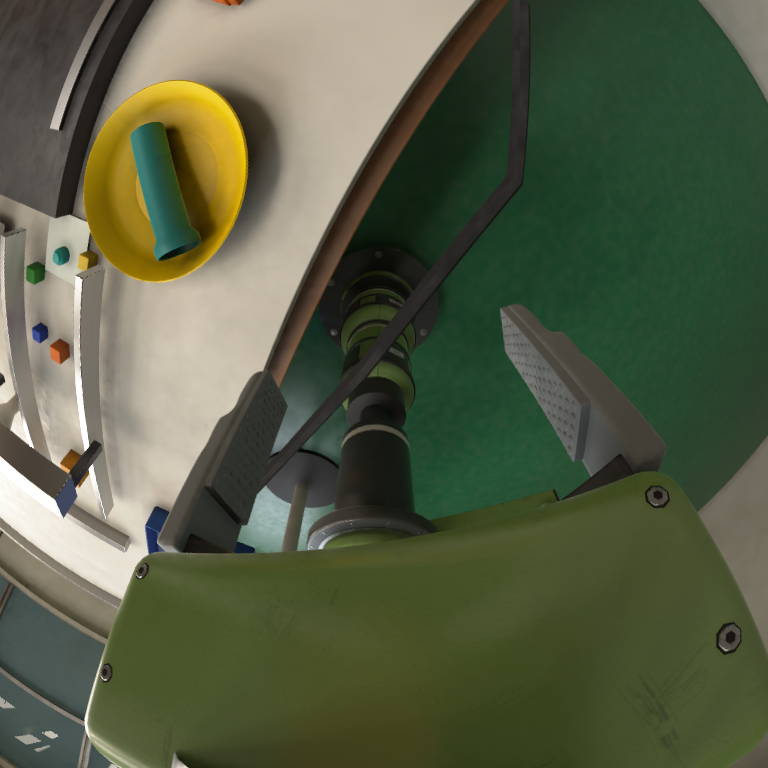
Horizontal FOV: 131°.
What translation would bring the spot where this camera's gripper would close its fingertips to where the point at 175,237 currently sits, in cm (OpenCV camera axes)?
(-20.0, -13.0, 11.2)

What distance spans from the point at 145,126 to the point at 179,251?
0.493ft

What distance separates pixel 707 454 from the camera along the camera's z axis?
1728mm

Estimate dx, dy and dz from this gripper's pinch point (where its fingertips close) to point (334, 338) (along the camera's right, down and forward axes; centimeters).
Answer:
(-18.0, -15.4, 105.4)

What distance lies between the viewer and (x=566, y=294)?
45.08 inches

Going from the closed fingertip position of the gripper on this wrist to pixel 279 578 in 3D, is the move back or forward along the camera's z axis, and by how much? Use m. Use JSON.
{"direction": "back", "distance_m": 0.101}

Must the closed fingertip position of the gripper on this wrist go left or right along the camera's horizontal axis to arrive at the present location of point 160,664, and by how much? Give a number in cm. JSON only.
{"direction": "left", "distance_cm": 3.7}

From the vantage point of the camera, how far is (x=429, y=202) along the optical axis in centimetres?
98.5

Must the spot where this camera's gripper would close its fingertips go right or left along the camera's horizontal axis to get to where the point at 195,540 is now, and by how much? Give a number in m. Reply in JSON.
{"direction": "left", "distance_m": 0.052}

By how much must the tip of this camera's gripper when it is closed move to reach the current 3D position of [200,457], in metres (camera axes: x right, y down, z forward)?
(-0.064, 0.036, -0.044)

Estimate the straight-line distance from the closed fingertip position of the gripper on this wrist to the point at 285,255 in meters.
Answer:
0.254

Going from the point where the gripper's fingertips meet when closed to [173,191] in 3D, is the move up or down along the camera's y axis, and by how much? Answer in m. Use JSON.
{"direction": "up", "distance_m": 0.181}

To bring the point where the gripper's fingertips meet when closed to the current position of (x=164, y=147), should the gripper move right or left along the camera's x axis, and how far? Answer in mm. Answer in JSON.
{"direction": "left", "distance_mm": 224}

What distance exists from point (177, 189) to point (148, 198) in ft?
0.104

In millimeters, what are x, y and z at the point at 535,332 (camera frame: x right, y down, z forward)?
(52, -18, 107)

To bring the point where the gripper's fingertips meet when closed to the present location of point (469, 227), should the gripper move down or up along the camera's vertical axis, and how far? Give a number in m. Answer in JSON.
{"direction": "up", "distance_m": 0.148}

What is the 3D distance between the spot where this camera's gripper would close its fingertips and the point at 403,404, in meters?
0.473

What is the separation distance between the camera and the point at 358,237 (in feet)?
3.444

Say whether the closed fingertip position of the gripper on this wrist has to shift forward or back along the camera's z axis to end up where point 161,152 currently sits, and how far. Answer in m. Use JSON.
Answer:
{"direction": "forward", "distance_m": 0.083}

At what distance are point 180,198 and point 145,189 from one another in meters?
0.041
